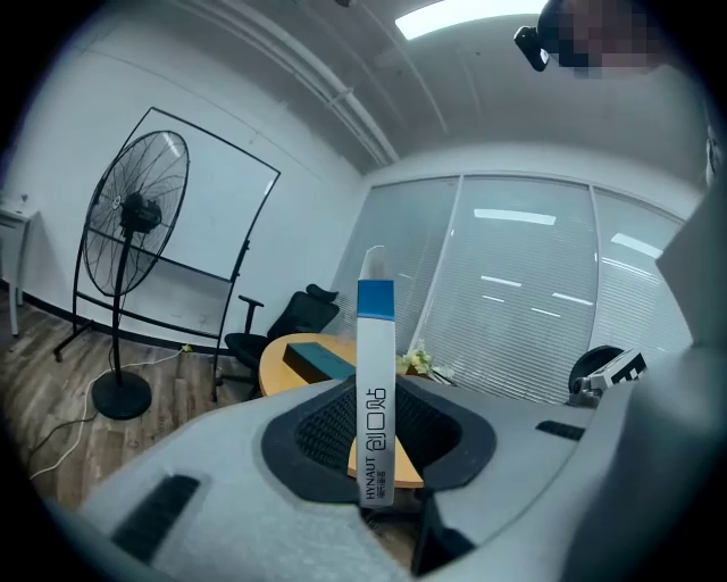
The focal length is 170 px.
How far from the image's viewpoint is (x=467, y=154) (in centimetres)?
126.6

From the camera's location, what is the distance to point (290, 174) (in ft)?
4.71

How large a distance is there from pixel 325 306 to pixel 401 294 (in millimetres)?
705

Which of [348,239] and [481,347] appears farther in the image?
[348,239]

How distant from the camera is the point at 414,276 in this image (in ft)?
4.36

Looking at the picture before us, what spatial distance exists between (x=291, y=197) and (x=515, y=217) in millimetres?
1937

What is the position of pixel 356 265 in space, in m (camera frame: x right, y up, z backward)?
(-0.112, 0.269, -1.731)

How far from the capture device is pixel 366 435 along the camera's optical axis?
0.263 ft

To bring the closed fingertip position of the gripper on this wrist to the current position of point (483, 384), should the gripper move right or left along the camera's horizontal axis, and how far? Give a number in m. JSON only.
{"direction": "right", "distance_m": 0.691}

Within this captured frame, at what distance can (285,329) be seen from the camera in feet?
4.63

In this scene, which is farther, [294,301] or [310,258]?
[310,258]

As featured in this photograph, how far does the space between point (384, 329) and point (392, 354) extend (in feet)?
0.05

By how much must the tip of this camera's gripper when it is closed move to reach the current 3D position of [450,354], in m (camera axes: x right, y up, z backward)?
(0.532, -0.351, -0.908)

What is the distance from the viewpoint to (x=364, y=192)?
1.96m

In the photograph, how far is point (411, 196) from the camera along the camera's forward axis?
5.034 ft

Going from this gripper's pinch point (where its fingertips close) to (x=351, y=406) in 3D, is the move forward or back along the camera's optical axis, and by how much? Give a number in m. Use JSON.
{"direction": "back", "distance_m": 0.025}

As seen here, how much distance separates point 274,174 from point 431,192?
1.33 metres

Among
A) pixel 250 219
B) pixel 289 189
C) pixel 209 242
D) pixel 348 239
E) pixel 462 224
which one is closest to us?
pixel 209 242

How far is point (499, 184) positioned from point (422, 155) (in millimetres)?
977

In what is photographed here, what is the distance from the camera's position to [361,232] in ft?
5.93

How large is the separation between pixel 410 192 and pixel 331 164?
3.292 feet

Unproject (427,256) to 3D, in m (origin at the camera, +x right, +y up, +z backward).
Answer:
(0.476, 0.280, -1.298)

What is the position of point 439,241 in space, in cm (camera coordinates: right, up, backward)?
(56.6, 39.7, -127.0)

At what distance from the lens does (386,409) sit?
8.5cm

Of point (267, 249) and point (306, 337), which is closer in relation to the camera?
point (306, 337)

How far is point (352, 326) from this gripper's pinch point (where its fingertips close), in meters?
1.48

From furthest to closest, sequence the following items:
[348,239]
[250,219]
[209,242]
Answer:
[348,239] > [250,219] > [209,242]
